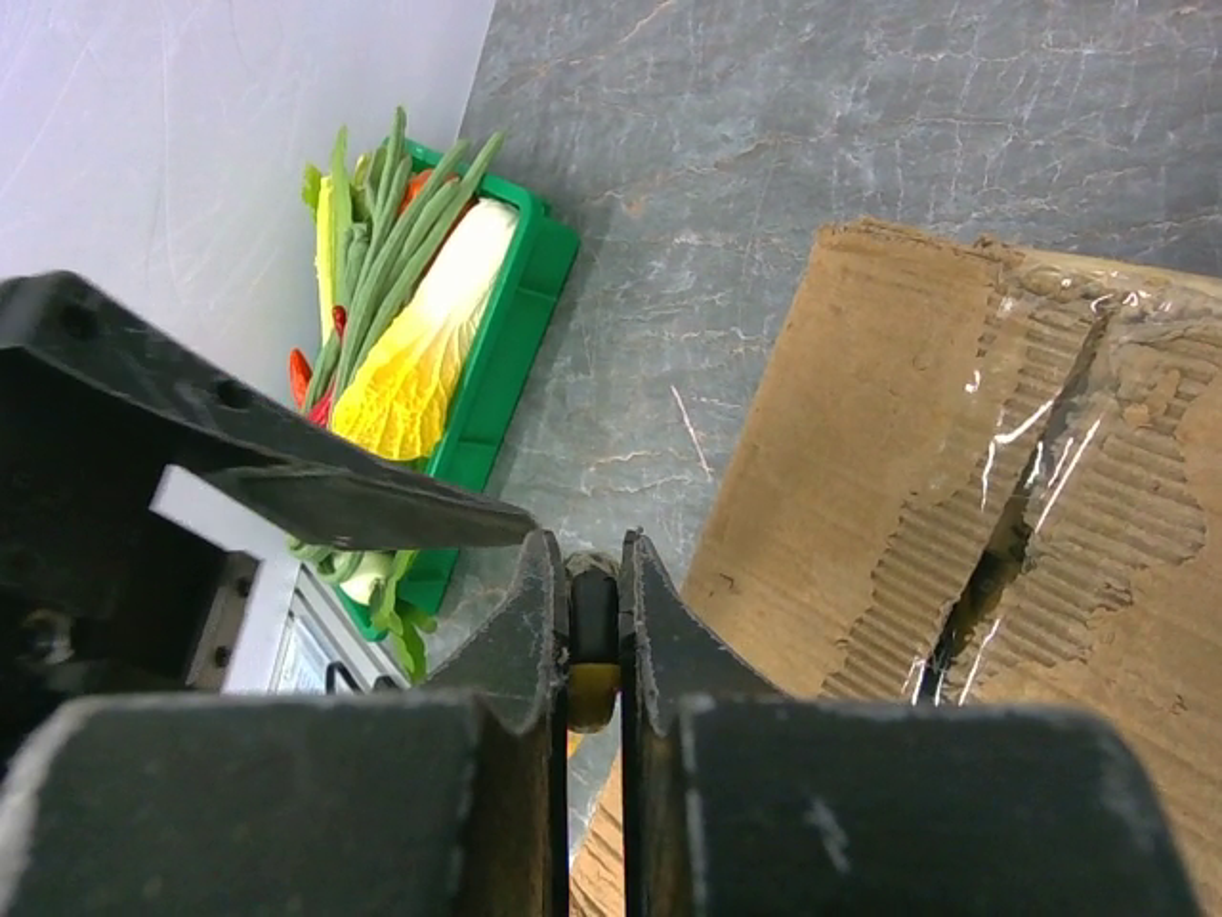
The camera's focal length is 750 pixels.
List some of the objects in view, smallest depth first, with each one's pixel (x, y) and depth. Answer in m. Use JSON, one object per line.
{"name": "cardboard box", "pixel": [984, 472], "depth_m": 0.177}
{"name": "green plastic crate", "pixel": [543, 251], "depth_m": 0.525}
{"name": "green leafy vegetable", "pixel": [403, 623], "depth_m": 0.540}
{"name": "green leafy vegetable", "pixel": [312, 178], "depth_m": 0.627}

